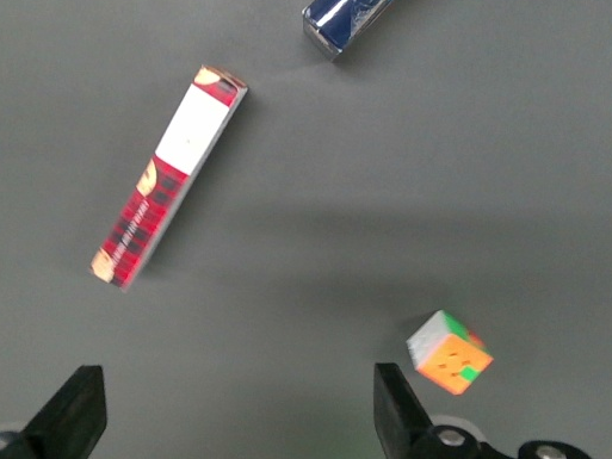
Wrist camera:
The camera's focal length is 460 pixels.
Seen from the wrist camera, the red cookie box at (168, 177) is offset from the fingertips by 82 mm left.
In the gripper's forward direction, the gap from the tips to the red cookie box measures 287 mm.
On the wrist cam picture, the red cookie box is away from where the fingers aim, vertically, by 44 mm up.
